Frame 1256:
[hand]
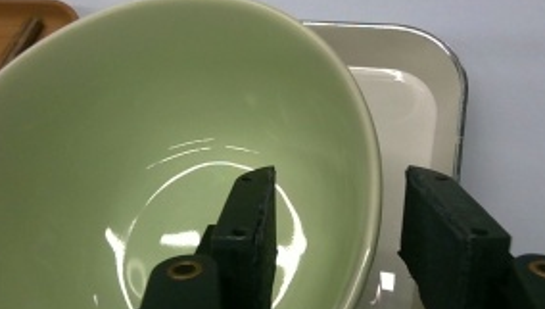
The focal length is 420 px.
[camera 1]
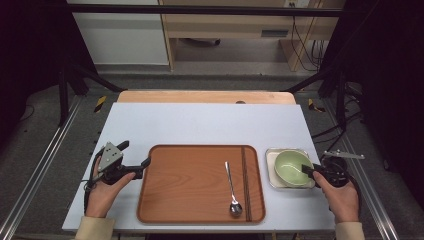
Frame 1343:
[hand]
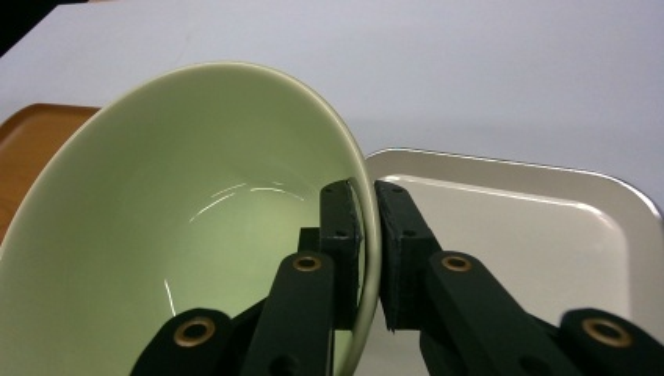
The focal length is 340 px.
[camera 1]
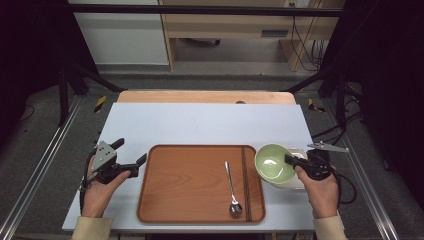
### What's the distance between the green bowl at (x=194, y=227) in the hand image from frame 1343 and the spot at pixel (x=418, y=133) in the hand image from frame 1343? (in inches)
Estimated: 5.9 inches.

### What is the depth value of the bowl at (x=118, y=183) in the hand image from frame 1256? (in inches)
6.0 inches or so.

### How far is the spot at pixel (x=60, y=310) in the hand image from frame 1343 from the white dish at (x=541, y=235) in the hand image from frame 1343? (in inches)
roughly 8.5 inches

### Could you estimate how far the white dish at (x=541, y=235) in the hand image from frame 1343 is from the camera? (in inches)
Around 6.8 inches.

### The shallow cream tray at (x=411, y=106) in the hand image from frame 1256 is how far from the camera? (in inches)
Its depth is about 6.3 inches.

